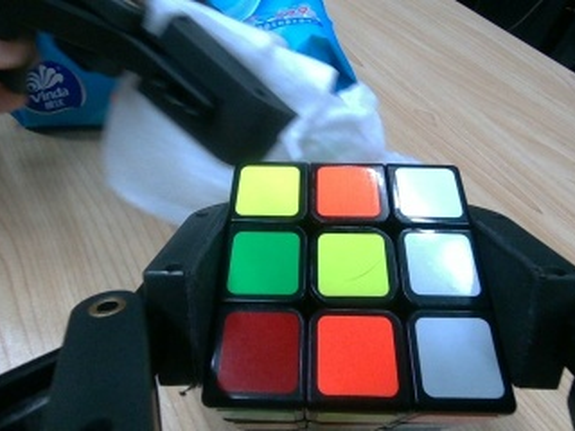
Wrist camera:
what is distance of the cube at pixel [356, 291] to the camera
(A) 3.0 centimetres
(B) 7.0 centimetres
(C) 4.6 centimetres
B
how far is the spot at pixel [20, 264] from the cube at pixel [356, 291] in real life
(A) 17.2 centimetres
(B) 169.4 centimetres
(C) 36.8 centimetres
(D) 79.0 centimetres
A
Is the spot at pixel [432, 160] nearer the camera than the spot at pixel [541, 85] is?
(A) Yes
(B) No
A
